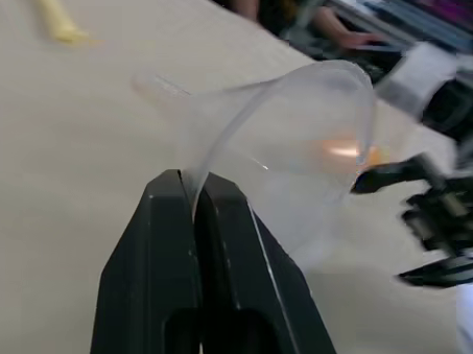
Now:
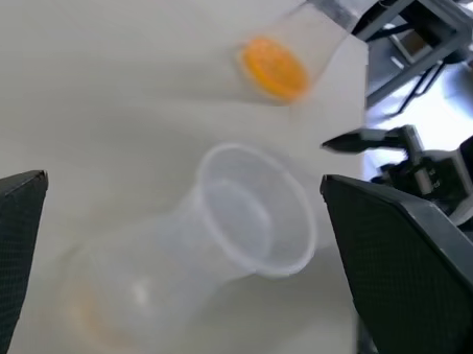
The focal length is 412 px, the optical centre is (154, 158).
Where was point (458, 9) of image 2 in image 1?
out of view
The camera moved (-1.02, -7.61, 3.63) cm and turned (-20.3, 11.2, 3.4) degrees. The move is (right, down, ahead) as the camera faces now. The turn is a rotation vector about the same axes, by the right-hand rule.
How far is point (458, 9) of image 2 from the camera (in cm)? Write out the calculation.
Same point in image 1: out of view, so can't triangulate
Depth: about 116.3 cm
